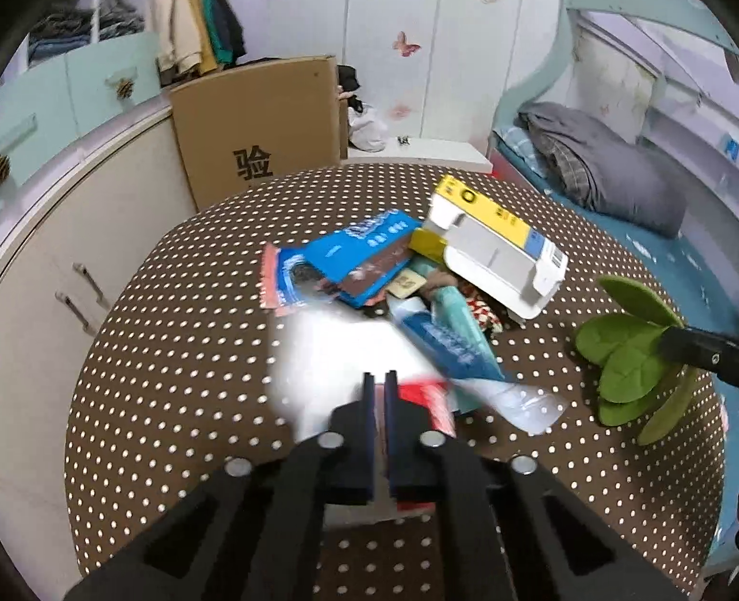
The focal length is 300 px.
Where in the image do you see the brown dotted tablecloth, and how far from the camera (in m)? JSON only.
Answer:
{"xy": [181, 370], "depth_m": 0.150}

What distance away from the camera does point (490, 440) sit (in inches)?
5.08

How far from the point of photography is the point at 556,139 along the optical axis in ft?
2.956

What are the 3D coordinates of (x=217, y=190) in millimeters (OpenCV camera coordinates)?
(-455, -330, 752)

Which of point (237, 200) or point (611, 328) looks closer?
point (611, 328)

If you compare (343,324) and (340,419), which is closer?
(340,419)

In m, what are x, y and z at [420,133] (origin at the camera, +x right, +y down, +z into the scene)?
(0.259, -0.857, 1.322)

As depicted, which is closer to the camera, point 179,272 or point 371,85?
point 179,272

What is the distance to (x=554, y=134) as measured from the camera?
927 mm

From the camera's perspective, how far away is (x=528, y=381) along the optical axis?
149mm

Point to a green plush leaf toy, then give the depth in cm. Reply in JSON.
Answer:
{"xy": [623, 350], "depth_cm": 12.5}

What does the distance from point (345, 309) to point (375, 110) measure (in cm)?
126.5

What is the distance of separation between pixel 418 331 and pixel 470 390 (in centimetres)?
4.2

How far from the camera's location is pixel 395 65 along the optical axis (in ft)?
3.417

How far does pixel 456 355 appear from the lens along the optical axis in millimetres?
131

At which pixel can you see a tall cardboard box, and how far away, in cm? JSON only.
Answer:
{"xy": [259, 129], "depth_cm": 63.6}

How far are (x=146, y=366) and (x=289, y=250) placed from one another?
0.125 metres

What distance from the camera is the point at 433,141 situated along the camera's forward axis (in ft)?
4.263

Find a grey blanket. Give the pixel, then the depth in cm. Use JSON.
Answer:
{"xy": [604, 168], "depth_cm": 76.6}

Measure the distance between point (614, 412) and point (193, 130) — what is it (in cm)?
94.8

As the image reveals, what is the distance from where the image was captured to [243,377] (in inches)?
5.88
